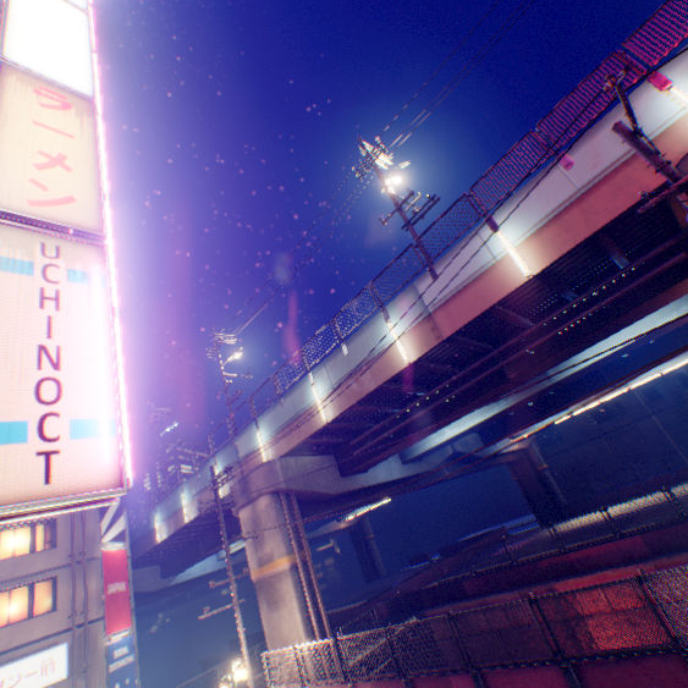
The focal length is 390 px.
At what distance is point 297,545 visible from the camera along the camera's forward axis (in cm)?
1765

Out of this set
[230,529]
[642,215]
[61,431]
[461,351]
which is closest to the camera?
[61,431]

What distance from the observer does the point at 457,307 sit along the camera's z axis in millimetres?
13179

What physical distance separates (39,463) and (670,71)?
48.0ft

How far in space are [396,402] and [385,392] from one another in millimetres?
1607

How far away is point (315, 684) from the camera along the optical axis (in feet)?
43.8

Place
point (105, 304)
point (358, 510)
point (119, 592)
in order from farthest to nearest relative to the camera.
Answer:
point (358, 510), point (119, 592), point (105, 304)

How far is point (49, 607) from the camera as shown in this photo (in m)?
20.6

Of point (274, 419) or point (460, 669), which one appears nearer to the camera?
point (460, 669)

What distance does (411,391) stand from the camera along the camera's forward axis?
16.9 metres

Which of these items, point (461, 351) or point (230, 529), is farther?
point (230, 529)

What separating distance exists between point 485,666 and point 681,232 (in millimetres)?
12936

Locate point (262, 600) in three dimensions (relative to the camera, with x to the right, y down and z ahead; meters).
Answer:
(-3.76, 11.82, 18.27)

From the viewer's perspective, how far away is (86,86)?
23.1ft

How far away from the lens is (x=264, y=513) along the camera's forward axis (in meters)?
18.6

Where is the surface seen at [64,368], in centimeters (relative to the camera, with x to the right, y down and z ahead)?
(-299, 26, 417)

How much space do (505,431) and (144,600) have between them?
1369 inches

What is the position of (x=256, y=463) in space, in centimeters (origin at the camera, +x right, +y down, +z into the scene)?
(-464, 633, 2082)

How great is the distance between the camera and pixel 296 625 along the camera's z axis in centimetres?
1649

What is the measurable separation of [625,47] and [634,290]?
269 inches

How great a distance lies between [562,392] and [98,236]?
101 feet

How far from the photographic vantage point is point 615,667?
7.71 m

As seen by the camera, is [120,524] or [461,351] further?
[120,524]
